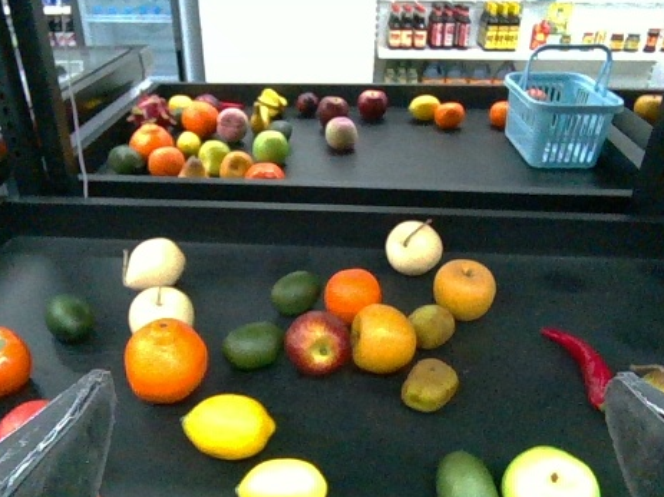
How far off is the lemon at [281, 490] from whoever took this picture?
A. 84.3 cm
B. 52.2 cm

B.

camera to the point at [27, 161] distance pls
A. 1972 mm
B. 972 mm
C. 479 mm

B.

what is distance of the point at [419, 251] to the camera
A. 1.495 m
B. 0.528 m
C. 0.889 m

C.

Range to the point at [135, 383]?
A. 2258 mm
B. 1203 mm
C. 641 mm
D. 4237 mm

C.

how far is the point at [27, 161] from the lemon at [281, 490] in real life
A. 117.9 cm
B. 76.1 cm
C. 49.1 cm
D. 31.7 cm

B.

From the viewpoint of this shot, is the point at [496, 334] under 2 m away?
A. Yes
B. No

A.

